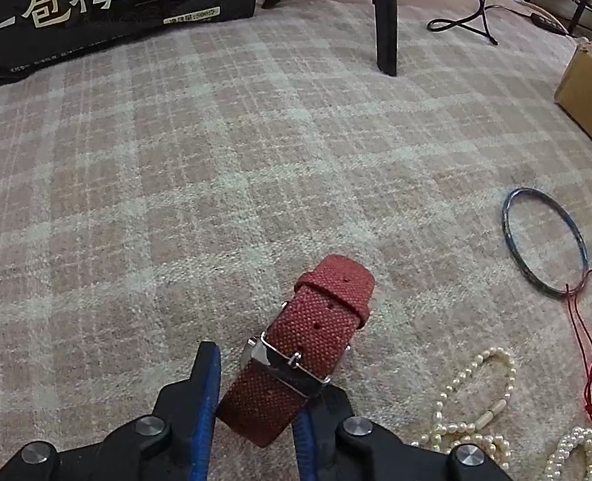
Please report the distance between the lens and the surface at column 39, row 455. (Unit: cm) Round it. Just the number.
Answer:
5
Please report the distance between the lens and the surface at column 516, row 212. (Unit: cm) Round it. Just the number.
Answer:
19
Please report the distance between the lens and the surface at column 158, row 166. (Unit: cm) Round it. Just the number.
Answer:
17
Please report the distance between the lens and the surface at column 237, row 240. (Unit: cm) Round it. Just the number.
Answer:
16
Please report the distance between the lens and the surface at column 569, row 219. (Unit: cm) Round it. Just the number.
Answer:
19
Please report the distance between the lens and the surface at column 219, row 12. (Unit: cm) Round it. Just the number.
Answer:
25
